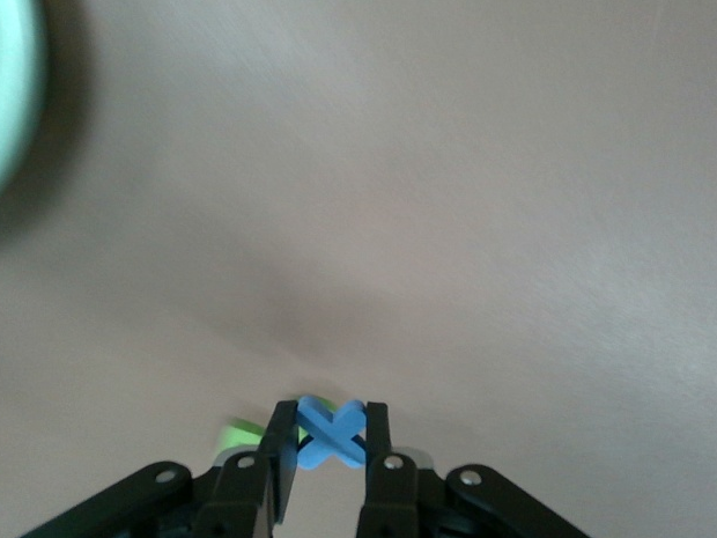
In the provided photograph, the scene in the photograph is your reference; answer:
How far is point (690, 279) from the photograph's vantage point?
19.7 centimetres

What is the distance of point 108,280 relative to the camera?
0.221 m

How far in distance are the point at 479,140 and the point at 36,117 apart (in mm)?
202

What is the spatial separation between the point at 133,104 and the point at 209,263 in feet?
0.264

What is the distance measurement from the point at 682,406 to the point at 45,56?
333mm

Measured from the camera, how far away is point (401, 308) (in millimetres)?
210

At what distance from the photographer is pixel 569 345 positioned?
206mm

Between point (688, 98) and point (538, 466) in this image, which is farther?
point (538, 466)

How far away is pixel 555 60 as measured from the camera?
0.621ft

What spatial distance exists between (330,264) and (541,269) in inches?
3.80

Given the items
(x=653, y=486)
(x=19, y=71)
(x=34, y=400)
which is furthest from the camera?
(x=34, y=400)

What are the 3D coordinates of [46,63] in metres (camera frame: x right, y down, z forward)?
(-0.144, -0.095, 0.206)

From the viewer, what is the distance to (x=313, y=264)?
21.1 centimetres

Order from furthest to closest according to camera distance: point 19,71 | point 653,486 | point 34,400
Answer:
point 34,400 → point 653,486 → point 19,71

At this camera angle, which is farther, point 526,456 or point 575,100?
point 526,456

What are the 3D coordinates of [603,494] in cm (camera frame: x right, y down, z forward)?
(11.9, 11.0, 21.5)

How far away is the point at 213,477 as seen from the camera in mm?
120

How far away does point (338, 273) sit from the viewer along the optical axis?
0.691ft

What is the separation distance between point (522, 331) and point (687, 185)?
9.4cm

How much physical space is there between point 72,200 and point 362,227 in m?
0.142

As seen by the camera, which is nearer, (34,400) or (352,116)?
(352,116)

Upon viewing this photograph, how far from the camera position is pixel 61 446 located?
237 millimetres

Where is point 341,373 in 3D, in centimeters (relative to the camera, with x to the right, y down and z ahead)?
(-0.8, 5.1, 21.8)
